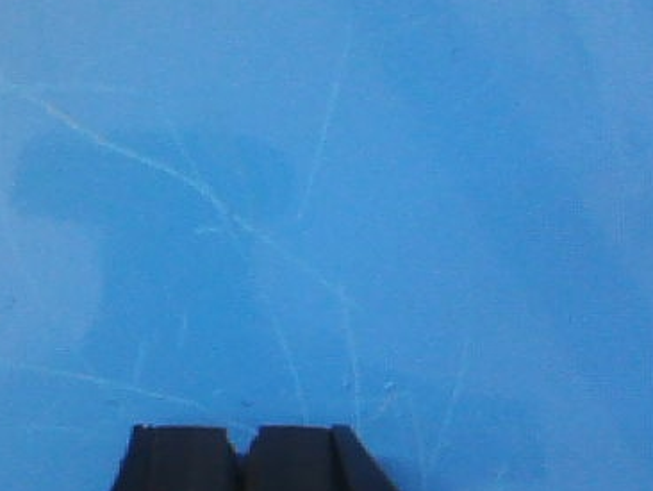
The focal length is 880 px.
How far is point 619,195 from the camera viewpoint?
0.132 m

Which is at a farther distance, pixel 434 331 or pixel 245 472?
pixel 434 331

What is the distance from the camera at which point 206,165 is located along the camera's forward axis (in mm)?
126

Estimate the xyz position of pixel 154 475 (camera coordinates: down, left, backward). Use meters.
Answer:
(0.026, 0.020, -0.099)

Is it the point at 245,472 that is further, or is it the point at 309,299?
the point at 309,299

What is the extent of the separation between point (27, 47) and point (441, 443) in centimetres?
8.3

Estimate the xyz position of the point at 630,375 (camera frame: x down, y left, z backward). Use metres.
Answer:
(0.019, -0.044, -0.133)

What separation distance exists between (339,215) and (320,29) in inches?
1.05

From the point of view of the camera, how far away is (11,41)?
12.3 cm

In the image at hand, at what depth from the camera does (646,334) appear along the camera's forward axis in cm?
13.4

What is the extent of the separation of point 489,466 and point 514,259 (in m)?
0.030

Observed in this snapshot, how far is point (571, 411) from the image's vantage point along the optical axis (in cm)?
13.2

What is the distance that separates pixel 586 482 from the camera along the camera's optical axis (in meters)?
0.133

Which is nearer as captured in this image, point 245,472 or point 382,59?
point 245,472

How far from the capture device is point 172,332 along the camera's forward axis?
4.95 inches

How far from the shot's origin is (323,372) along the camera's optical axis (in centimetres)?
12.7

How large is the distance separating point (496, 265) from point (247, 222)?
0.037 m

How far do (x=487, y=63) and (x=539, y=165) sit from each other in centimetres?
1.6

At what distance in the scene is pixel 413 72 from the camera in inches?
5.06

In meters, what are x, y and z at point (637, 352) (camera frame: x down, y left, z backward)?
(0.016, -0.045, -0.134)

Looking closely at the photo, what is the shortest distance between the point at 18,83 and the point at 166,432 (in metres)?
0.055
